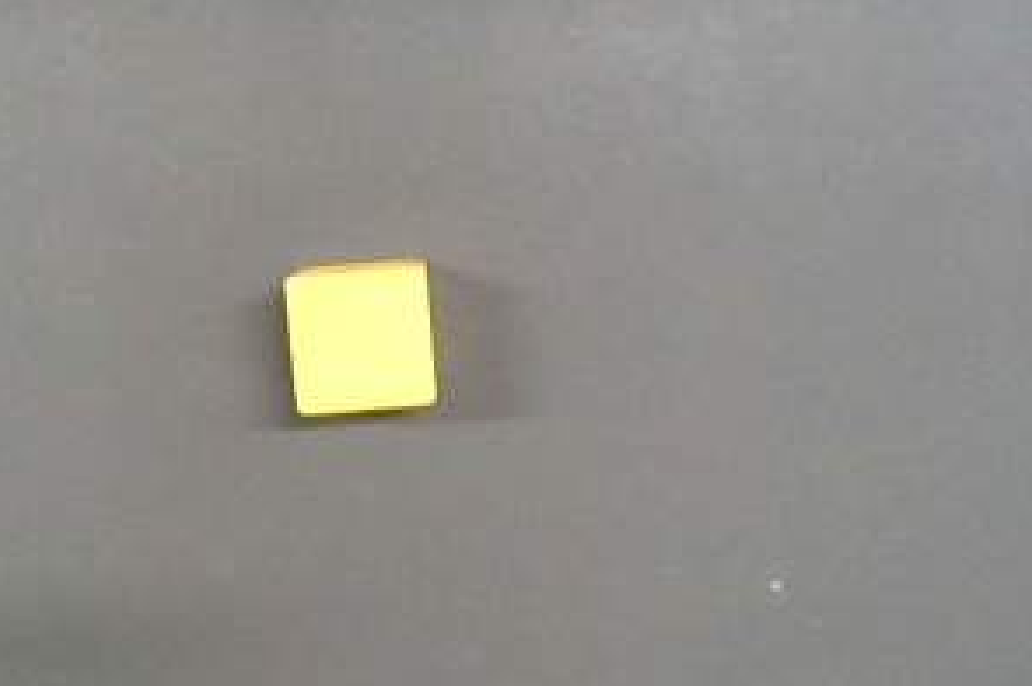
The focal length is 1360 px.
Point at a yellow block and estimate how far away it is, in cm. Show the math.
Pixel: (362, 344)
Endpoints: (354, 263), (366, 409)
Size in the image = √((366 - 354)² + (409 - 263)²) = 146 px
Actual size ≈ 5.2 cm
Distance from the camera = focal length × actual size / size in the image = 1360 × 5.2 / 146 = 48.4 cm
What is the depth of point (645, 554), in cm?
54.3
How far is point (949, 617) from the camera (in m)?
0.545
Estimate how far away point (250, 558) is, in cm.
54.6
